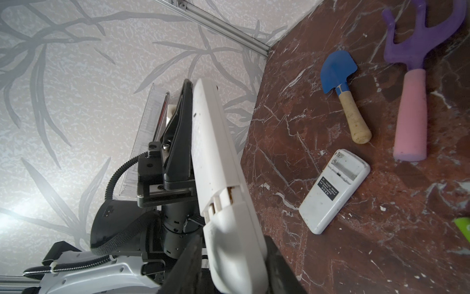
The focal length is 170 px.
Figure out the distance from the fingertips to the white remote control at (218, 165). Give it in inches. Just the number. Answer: 1.6
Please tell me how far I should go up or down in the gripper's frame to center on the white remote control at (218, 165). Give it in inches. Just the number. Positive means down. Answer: -1.5
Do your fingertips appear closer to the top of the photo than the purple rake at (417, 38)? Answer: no
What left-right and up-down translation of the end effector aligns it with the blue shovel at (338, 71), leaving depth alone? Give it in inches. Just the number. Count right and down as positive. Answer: +8.3, -2.7
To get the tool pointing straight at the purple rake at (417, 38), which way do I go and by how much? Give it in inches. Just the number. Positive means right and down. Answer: +9.6, -4.3
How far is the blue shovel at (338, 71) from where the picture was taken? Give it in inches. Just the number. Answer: 12.3
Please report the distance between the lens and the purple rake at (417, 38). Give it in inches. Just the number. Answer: 8.4
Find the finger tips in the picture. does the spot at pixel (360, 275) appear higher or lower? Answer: lower
